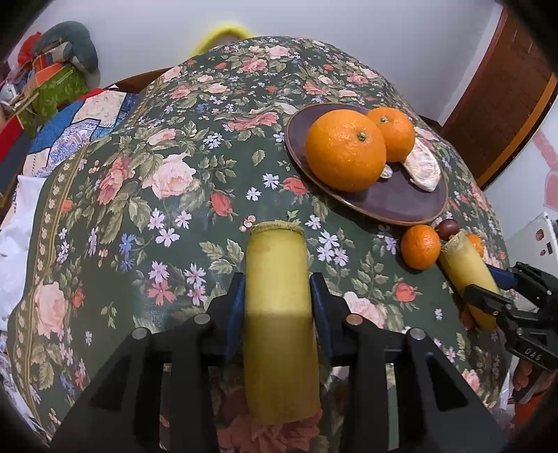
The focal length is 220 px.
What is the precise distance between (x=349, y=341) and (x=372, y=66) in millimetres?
1774

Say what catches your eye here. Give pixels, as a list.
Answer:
- wooden door [506, 98]

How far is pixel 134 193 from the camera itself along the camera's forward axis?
0.137 m

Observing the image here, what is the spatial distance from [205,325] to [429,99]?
235.2cm

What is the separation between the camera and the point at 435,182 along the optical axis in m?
0.186

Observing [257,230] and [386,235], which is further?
[386,235]

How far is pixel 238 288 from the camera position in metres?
0.098

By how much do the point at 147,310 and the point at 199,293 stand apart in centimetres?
3.3

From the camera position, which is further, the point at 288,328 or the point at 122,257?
the point at 122,257

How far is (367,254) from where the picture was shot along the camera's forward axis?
6.19 inches

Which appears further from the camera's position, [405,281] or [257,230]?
[405,281]

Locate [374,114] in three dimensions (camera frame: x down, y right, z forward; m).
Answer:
(-0.117, 0.100, 0.190)

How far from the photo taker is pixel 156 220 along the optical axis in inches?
5.24

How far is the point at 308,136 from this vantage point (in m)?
0.151

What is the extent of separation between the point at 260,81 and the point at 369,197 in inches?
12.57

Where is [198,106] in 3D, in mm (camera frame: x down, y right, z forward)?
(-190, -130, 292)

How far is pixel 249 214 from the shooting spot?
15.6 centimetres

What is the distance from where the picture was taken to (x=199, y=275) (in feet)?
0.401
